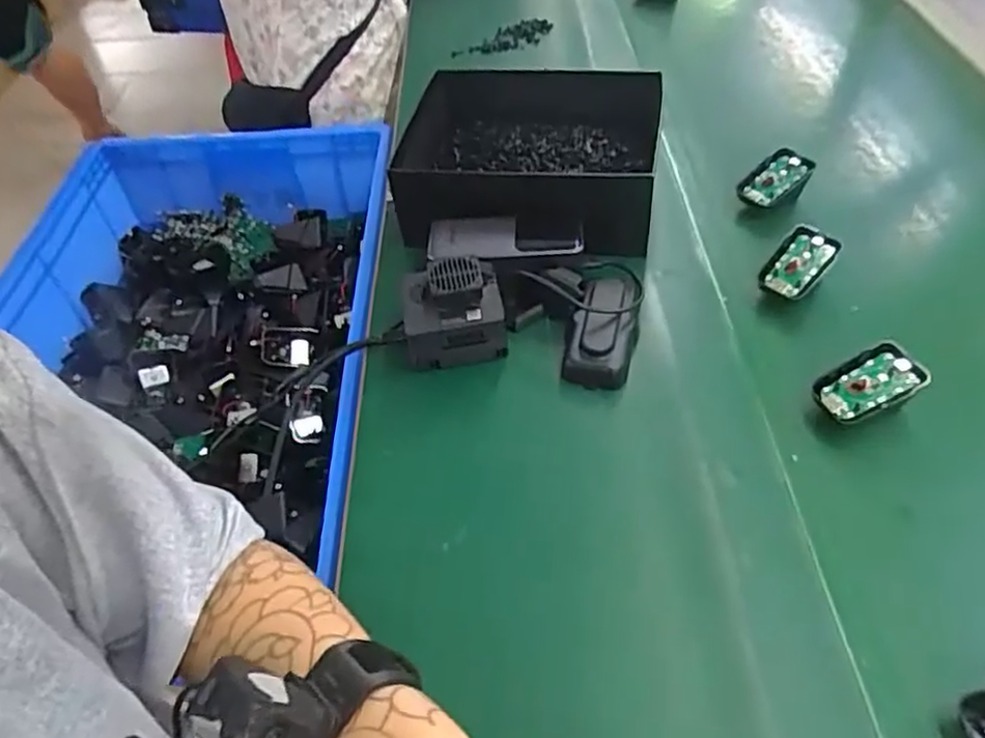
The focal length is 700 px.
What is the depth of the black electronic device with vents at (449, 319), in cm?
56.3
